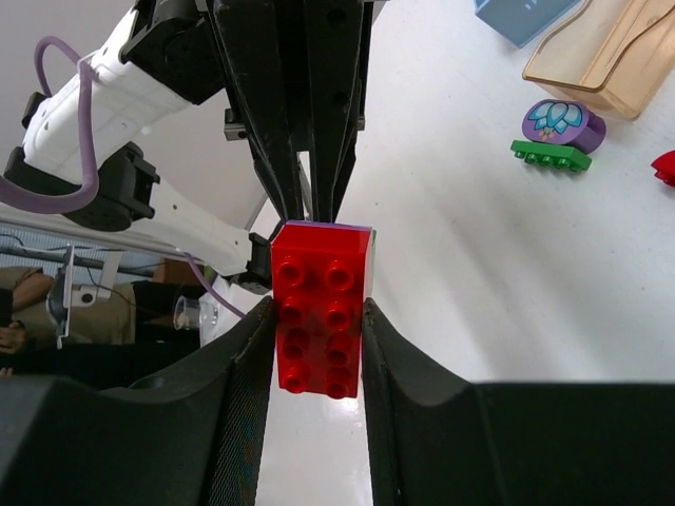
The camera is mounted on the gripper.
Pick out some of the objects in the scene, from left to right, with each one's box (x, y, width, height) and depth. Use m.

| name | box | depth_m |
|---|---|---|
| clear plastic container | [173, 296, 45, 34] | 1.112 |
| red plastic toy | [271, 221, 103, 177] | 0.137 |
| green toy brick | [510, 140, 82, 33] | 0.350 |
| purple cylindrical toy | [522, 99, 84, 55] | 0.356 |
| clear plastic container | [523, 0, 152, 118] | 0.361 |

